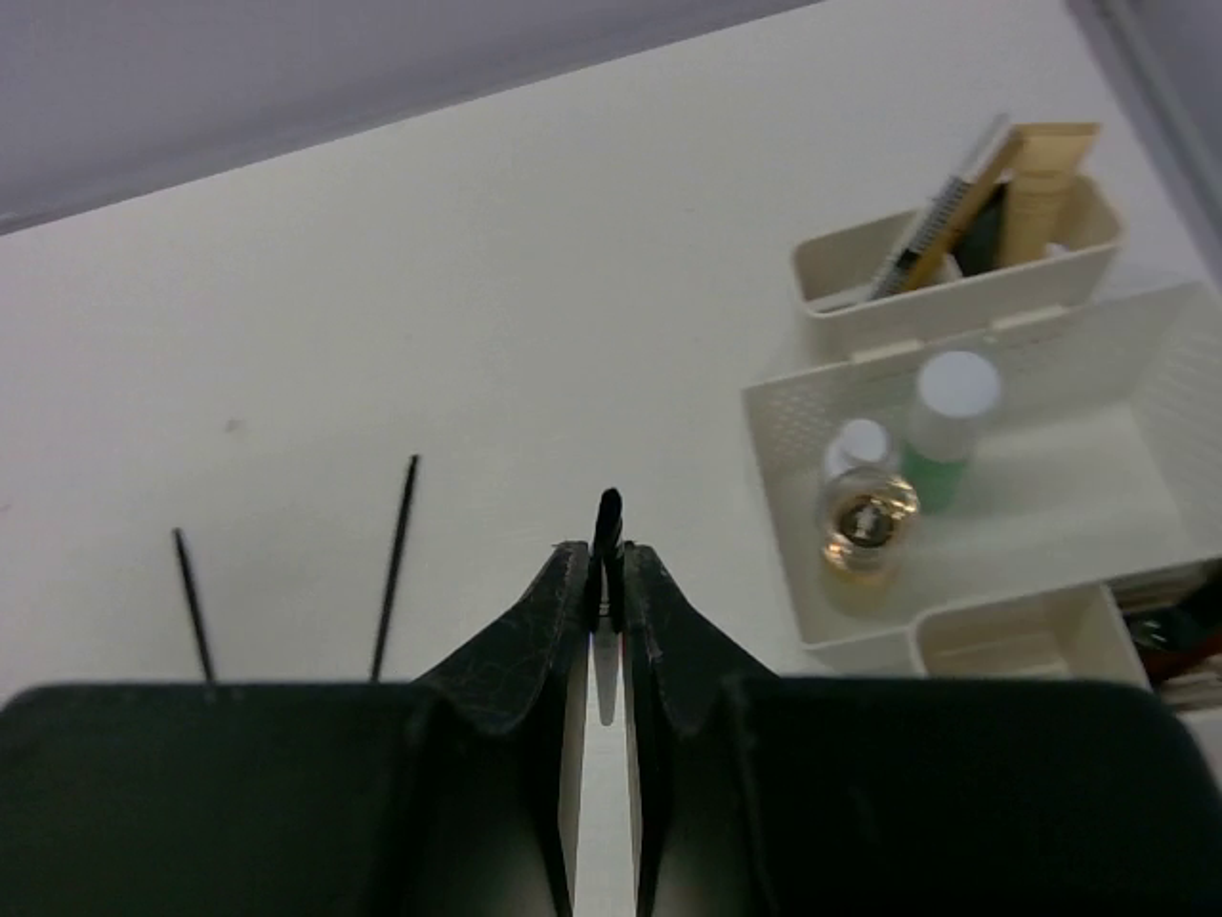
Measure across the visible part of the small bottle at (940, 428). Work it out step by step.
Actual span ≈ 2.9 cm
Edges: (908, 413), (974, 444)
Apparent span = √((974 − 908)² + (444 − 413)²) = 73 px
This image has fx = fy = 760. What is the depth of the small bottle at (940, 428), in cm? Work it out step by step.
Distance from the camera = focal length × actual span ÷ apparent span = 760 × 2.9 ÷ 73 = 30.2 cm
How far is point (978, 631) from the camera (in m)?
0.287
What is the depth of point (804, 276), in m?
0.333
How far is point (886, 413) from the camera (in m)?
0.377
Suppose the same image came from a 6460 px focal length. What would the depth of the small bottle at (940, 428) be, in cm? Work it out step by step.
Distance from the camera = focal length × actual span ÷ apparent span = 6460 × 2.9 ÷ 73 = 256.6 cm
